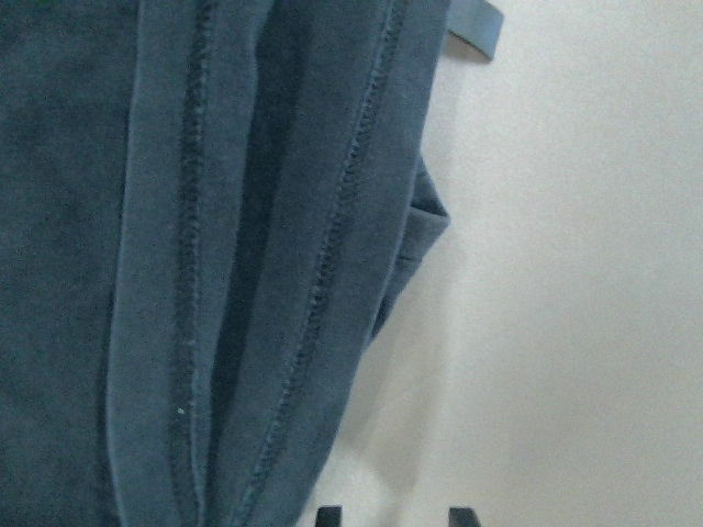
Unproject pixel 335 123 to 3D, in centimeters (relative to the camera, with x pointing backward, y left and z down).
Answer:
(-14.9, 0.5, -4.1)

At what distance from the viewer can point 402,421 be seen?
172 mm

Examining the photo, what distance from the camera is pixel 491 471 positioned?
18.1 centimetres

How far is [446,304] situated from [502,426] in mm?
50

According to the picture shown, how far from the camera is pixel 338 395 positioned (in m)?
0.158

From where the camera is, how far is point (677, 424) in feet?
0.655

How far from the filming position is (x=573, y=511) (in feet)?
0.627

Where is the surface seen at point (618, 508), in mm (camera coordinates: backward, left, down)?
(-196, -103, 96)

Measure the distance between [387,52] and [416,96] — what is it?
1.5 centimetres

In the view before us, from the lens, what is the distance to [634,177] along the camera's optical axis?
186 mm

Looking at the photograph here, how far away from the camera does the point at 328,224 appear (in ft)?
0.492

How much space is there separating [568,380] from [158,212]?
5.96 inches

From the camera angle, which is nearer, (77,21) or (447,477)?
(77,21)

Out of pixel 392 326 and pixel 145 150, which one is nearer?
pixel 145 150

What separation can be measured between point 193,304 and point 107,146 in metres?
0.049

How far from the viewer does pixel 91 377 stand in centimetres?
14.1

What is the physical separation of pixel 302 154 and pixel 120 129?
0.050 meters

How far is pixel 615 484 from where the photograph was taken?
0.195 metres

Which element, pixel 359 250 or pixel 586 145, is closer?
pixel 359 250

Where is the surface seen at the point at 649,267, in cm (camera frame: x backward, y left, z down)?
(-19.1, -11.2, 0.2)

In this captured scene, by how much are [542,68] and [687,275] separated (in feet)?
0.322
